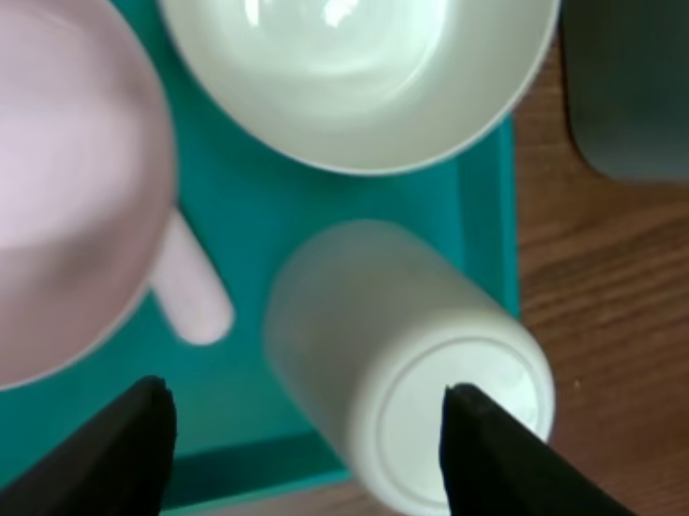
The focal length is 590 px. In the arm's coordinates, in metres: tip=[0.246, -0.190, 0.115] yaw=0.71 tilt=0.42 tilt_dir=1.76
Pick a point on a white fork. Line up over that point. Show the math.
White fork: pixel (190, 291)
Where the gripper would land: (237, 261)
Gap right in the picture ~ -0.016 m
Gap up in the picture ~ -0.008 m
Picture right, in the arm's axes = (cos(yaw), sin(yaw)) = (cos(0.71), sin(0.71)) = (0.758, 0.652)
Picture up, in the arm's axes = (-sin(yaw), cos(yaw)) = (-0.652, 0.758)
Move = gap right * picture right + gap up * picture up = -0.016 * (0.758, 0.652) + (-0.008) * (-0.652, 0.758) = (-0.007, -0.016) m
New position = tip + move = (0.246, -0.190) + (-0.007, -0.016) = (0.239, -0.206) m
Distance to move = sqrt((-0.007)**2 + (-0.016)**2) = 0.017 m
Lined up before moving (within 0.02 m)? 0.017 < 0.02, so yes
